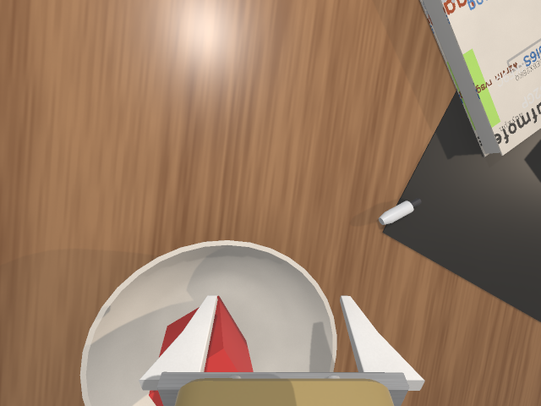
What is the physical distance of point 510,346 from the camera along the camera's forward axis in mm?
277

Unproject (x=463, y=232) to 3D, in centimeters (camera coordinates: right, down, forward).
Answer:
(17.3, 2.6, 24.9)

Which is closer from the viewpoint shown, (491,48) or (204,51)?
(204,51)

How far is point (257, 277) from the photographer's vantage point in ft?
0.664

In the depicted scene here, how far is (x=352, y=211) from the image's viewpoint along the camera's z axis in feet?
0.735

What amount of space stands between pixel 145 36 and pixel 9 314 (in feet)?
0.651

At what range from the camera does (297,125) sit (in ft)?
0.679

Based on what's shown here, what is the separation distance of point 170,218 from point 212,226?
0.029 m

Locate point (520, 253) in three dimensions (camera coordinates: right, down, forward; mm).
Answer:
(239, 48, 266)

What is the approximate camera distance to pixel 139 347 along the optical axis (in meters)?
0.189

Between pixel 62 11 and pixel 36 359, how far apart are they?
22.2 cm

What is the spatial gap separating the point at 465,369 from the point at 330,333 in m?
0.178

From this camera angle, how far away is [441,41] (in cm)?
22.2

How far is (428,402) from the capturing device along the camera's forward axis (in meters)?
0.262

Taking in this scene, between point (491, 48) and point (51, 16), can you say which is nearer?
point (51, 16)

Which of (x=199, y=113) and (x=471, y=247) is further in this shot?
(x=471, y=247)

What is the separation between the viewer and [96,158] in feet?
0.591
